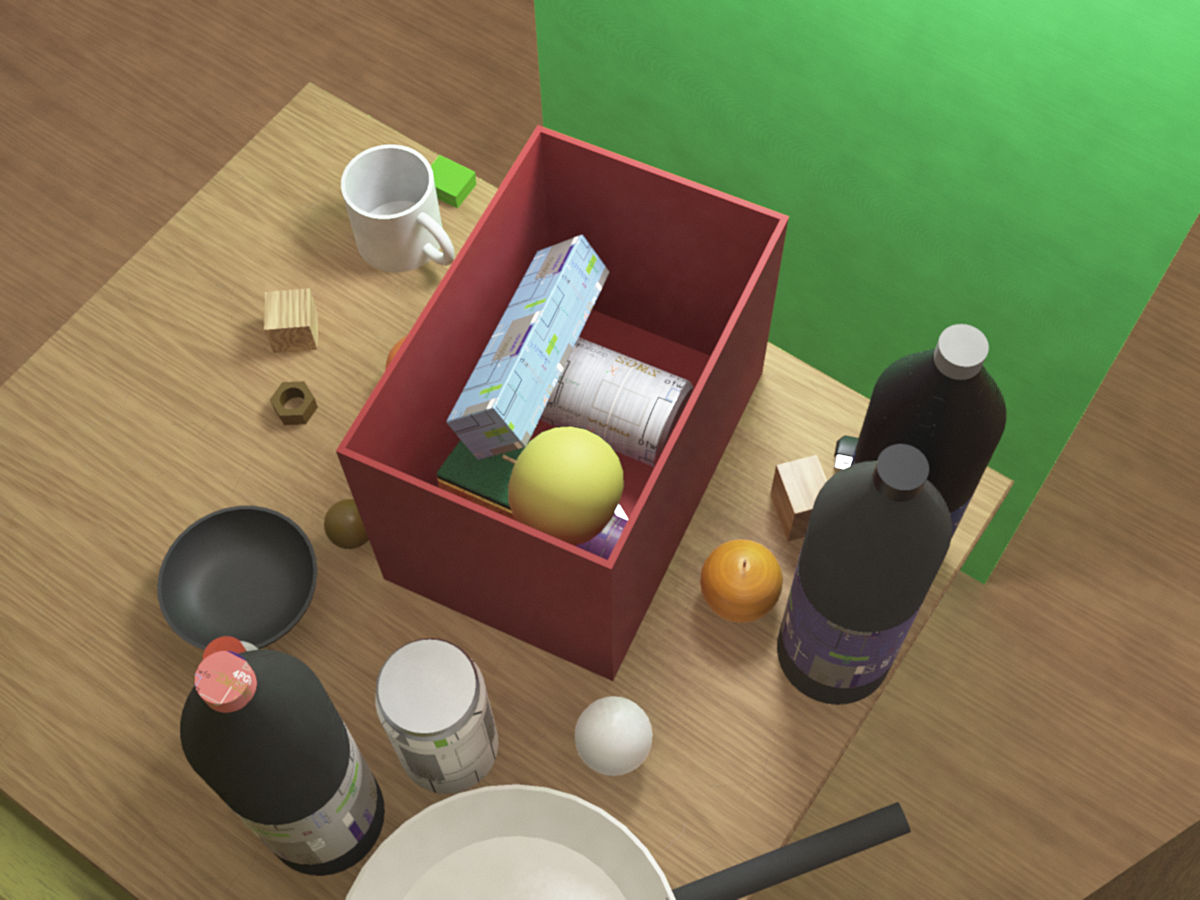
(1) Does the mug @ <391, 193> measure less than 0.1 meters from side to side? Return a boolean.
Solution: True
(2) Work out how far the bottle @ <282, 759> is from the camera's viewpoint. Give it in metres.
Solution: Roughly 0.842 meters.
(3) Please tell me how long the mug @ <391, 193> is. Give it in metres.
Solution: Roughly 0.109 meters.
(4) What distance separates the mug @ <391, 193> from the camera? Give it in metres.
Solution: Roughly 1.314 meters.
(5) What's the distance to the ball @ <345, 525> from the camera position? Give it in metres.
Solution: Roughly 1.140 meters.
